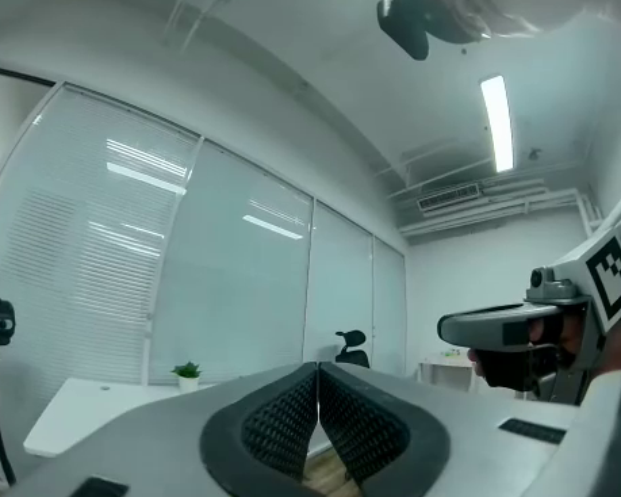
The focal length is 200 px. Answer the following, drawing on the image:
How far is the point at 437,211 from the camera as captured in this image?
2897 millimetres

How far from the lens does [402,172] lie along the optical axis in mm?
2871

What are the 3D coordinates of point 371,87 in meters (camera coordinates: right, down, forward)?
(0.621, -1.710, 1.824)

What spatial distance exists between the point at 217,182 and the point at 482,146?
3.22 metres

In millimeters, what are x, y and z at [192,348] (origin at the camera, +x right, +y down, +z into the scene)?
(-706, 584, 1037)

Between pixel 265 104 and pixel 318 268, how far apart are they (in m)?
1.68

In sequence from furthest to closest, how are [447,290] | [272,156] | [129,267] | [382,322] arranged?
[447,290]
[382,322]
[272,156]
[129,267]

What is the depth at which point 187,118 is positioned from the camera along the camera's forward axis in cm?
123.4

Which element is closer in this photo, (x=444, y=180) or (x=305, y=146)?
(x=305, y=146)

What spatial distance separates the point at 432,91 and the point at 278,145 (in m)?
1.75

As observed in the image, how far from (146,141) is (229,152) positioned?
0.60m

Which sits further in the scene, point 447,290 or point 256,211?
point 447,290

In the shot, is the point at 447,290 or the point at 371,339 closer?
the point at 371,339

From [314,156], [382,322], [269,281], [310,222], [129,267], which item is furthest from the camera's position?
[382,322]

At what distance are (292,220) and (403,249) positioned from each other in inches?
95.07

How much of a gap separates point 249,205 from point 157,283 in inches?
33.22

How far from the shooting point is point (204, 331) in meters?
1.11

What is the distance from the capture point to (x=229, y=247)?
4.423 feet

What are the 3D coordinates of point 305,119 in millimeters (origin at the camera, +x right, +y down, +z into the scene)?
(-67, -1473, 2157)

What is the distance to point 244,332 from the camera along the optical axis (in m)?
1.28

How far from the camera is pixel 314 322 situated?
1718mm

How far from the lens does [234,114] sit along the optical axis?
152.4cm

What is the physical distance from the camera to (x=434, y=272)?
311.0cm
